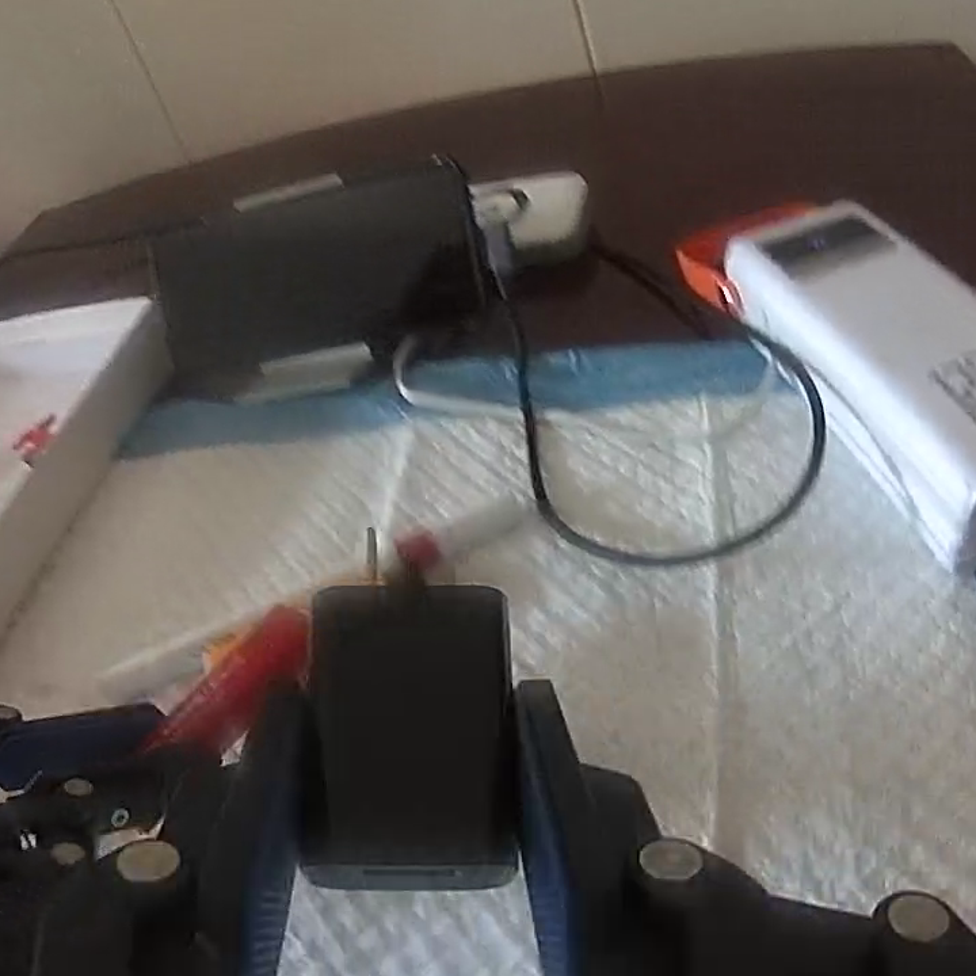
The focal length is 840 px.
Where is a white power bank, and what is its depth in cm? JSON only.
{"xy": [975, 431], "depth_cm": 19.5}
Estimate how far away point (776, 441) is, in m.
0.272
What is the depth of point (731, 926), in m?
0.065
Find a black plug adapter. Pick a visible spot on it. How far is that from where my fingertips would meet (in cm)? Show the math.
Where the fingertips would meet: at (414, 712), depth ~ 12.9 cm
Black plug adapter: at (411, 786), depth ~ 10.6 cm
Ahead = object depth - fingertip depth = 10.6 - 12.9 = -2.3 cm
Right of the fingertips ~ -0.1 cm
Down from the fingertips ~ 0.4 cm
Straight-line distance = sqrt(ahead**2 + right**2 + down**2) = sqrt((-2.3)**2 + (-0.1)**2 + 0.4**2) = 2.3 cm
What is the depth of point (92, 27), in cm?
64.9
